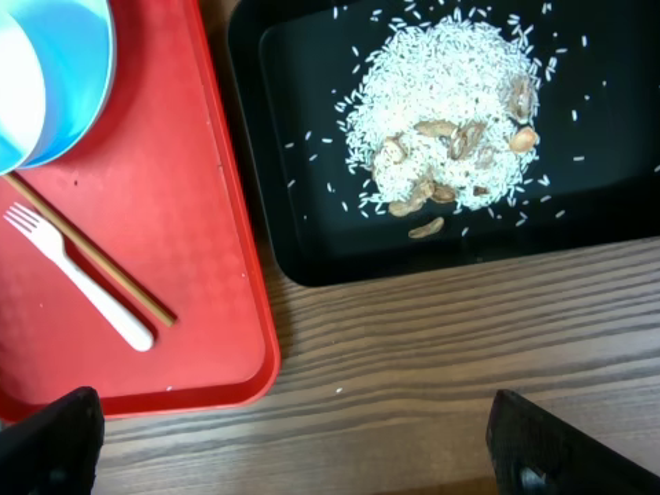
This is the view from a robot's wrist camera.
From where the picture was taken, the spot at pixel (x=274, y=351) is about 13.3 inches away.
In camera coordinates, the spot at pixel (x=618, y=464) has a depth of 2.6 inches.
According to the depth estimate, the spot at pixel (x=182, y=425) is 15.0 inches from the camera.
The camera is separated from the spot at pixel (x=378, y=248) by 12.8 inches.
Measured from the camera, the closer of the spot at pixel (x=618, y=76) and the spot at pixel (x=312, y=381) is the spot at pixel (x=618, y=76).
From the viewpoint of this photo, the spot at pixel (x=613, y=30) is 11.0 inches away.
